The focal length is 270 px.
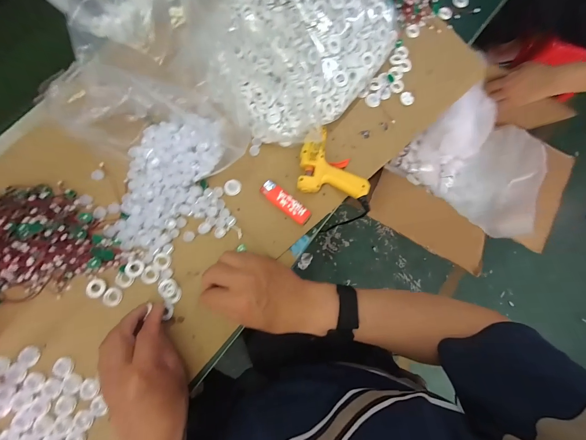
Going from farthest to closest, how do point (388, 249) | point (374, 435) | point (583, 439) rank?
1. point (388, 249)
2. point (374, 435)
3. point (583, 439)

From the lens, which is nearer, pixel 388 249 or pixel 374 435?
pixel 374 435

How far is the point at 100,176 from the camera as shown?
383 mm

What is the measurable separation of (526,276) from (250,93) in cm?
140.0

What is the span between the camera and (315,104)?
0.40 meters

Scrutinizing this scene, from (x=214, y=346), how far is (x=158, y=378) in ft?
0.30

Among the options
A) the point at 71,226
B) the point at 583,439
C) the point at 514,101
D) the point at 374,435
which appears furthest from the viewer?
the point at 514,101

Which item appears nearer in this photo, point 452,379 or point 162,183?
point 452,379

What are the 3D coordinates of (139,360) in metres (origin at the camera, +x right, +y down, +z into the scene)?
(-0.171, 0.156, 0.301)

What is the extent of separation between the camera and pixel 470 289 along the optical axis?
3.744 feet

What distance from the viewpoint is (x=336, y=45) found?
1.329 feet

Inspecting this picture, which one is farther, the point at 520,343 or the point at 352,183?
the point at 352,183

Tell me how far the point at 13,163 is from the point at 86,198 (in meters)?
0.14

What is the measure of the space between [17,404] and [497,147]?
114.0 centimetres

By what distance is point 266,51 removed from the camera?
425 mm

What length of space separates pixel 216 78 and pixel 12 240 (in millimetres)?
339

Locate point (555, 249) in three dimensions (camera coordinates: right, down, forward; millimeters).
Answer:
(1179, 131, 1216)

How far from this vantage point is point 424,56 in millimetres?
464

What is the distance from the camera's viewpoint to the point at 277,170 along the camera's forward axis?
41.2 cm

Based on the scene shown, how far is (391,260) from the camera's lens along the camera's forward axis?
1.15 m

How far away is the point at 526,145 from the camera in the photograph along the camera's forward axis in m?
0.81

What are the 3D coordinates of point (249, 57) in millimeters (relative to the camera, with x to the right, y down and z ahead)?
(-68, -253, 422)

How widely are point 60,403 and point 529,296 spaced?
5.110 ft
